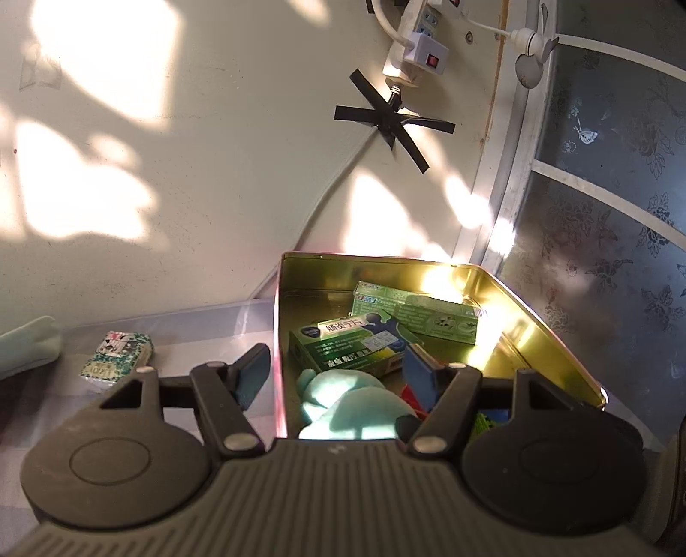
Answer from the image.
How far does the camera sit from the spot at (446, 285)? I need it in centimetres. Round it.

Maybe 47 cm.

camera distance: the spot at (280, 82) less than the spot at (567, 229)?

yes

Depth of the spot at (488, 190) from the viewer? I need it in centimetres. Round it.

It's roughly 54 cm from the lens.

